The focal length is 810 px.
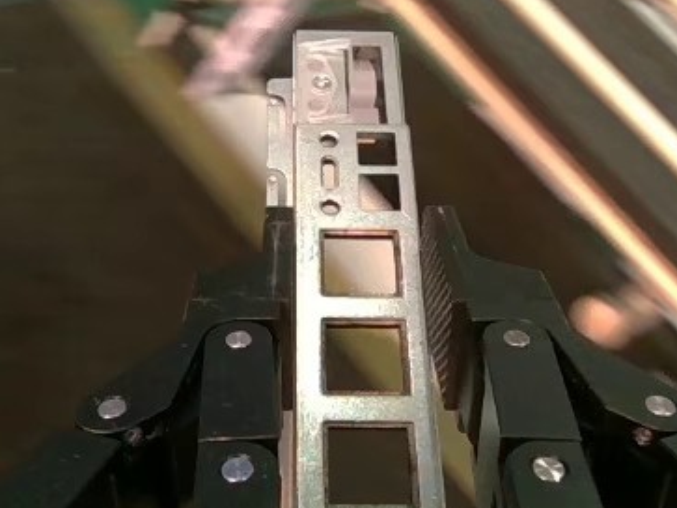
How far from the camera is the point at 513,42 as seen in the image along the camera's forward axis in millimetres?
971

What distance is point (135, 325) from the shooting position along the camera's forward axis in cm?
41.4

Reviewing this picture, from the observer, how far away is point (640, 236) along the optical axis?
949mm

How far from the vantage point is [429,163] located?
1.477 meters

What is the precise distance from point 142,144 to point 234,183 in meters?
0.061

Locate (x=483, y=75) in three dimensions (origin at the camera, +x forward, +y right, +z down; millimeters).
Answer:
(986, 176, -217)

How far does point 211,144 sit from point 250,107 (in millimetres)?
129

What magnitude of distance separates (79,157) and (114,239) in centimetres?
5.4

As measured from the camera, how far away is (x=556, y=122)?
0.960 meters

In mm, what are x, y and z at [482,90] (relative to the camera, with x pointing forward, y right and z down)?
(988, 174, -199)

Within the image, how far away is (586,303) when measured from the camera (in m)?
1.479

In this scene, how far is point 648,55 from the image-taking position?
130.1cm

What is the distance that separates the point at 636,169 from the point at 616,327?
0.529 metres

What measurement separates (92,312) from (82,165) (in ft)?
0.304

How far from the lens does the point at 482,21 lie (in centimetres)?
97.3

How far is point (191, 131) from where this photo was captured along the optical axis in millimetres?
509

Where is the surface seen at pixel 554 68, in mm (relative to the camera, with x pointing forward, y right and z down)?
(967, 256, -221)
